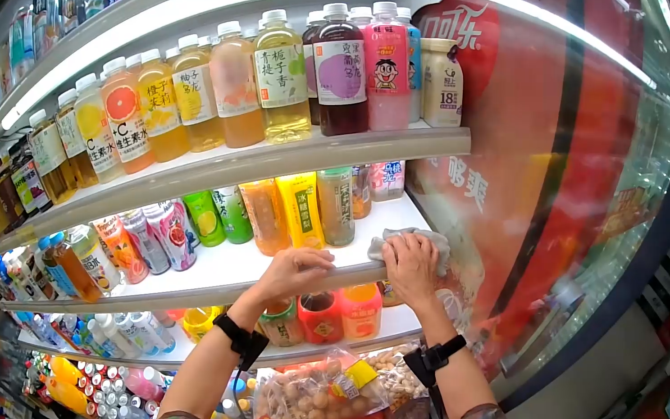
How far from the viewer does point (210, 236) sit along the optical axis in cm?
53.9

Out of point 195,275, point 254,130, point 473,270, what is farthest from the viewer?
point 195,275

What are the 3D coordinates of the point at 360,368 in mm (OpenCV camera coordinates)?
(54, 348, 536)

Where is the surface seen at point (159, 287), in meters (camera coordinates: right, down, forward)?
(-0.356, 0.149, 0.459)

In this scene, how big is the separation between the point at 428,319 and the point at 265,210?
0.319 meters

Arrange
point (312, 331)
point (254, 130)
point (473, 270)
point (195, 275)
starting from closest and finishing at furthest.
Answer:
point (254, 130), point (473, 270), point (195, 275), point (312, 331)

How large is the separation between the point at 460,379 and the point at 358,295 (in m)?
0.287

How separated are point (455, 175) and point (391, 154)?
6.75 inches

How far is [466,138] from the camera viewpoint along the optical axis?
0.360 m

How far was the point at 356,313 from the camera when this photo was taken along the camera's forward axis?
0.574 m

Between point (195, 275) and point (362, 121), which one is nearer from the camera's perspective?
point (362, 121)

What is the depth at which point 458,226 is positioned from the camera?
1.599 ft

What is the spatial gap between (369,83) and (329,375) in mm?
567

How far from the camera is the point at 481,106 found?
35.3 cm

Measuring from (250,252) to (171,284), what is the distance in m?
0.197

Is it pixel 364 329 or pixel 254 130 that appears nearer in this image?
pixel 254 130

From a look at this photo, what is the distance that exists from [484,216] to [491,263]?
160 mm

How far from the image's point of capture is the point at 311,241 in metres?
0.490

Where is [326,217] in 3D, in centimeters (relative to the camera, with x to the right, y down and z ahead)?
(-1.5, 1.4, 49.0)

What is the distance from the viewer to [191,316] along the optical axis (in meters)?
0.547

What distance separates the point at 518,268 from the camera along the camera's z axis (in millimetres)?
317

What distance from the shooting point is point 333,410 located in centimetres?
48.9
